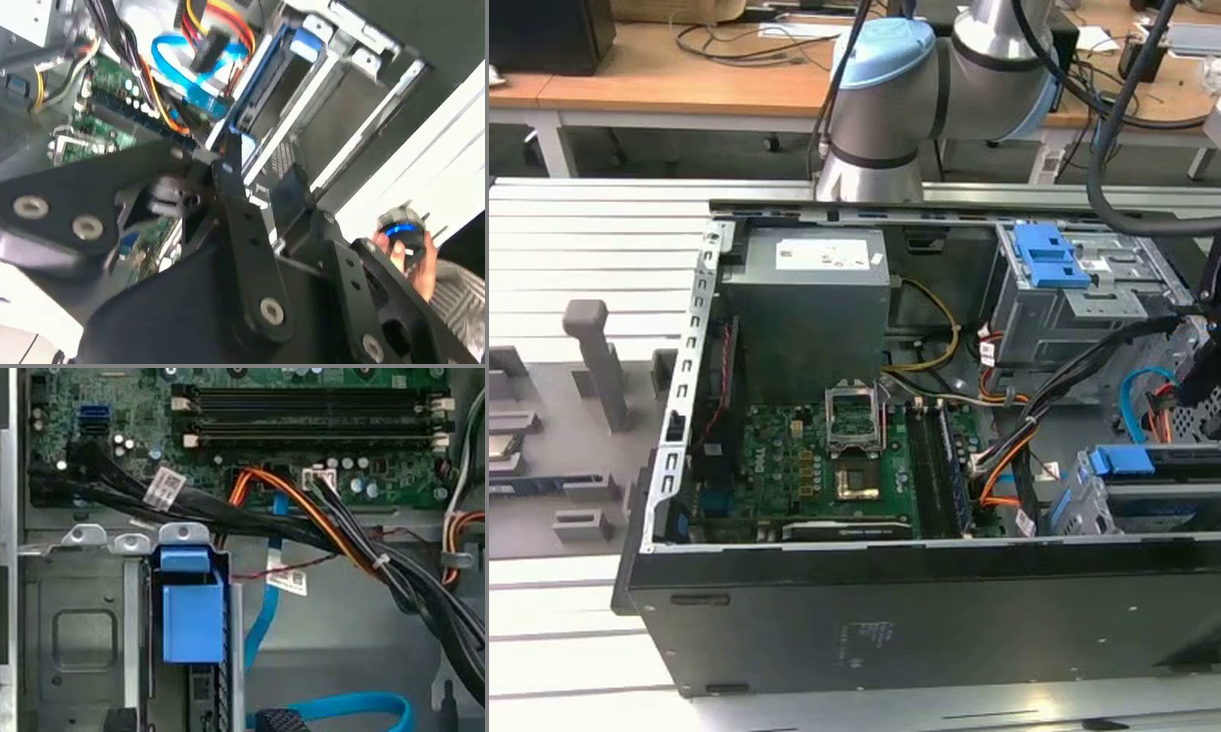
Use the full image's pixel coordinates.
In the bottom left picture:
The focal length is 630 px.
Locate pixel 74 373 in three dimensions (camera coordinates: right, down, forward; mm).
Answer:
(-95, -100, 340)

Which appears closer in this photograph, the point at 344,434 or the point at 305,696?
the point at 344,434

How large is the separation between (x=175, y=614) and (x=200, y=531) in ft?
0.098

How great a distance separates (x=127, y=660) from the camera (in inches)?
8.61

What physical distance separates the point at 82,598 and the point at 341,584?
155 mm

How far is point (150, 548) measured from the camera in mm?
213

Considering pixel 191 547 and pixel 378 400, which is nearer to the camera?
pixel 191 547

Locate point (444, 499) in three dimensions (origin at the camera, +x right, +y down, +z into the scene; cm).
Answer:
(11.6, -3.0, 37.9)

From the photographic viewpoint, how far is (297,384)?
1.194 feet

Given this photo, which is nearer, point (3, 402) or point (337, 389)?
point (3, 402)

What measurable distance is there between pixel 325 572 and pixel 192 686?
183 mm

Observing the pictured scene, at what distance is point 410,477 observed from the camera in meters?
0.377

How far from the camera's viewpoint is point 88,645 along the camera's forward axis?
0.362 metres

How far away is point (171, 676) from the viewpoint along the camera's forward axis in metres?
0.221

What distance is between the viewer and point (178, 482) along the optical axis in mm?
280

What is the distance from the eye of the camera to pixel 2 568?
194 millimetres

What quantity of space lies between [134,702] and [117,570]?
15.4 centimetres
